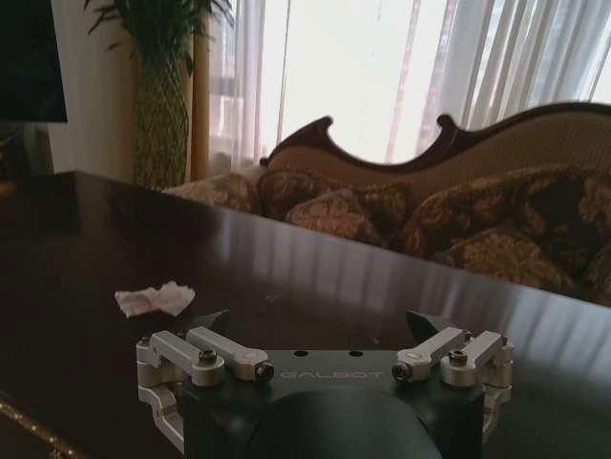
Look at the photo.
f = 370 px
- What's the length of the vector from the point at (x=548, y=143) to the point at (x=473, y=92)?
1. 2.4 feet
2. 1.4 feet
- 1.
- From the point at (x=443, y=141), how far is the point at (x=128, y=112)?
1. 21.9 feet
2. 7.5 feet
3. 37.6 feet
4. 12.8 feet
- 2.
- Tell me the distance from the viewpoint to the point at (x=384, y=82).
1. 7.3 feet
2. 15.6 feet
- 1.
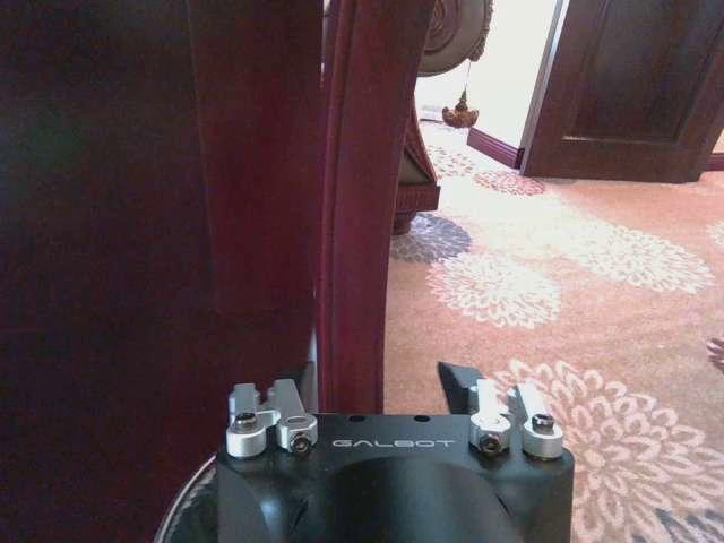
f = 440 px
- What's the length of the vector from the point at (x=98, y=410) to the point at (x=490, y=69)?
1. 3.8 feet
2. 2.1 feet
3. 7.0 feet
4. 13.0 feet
- 3.
- From the point at (x=190, y=372), how far is the point at (x=440, y=66)?
1. 2.9 feet
2. 1.9 feet
3. 4.5 feet
- 1.
- Tell me the distance from the viewpoint to the point at (x=494, y=295).
1. 1.9 feet
2. 3.5 feet
- 2.
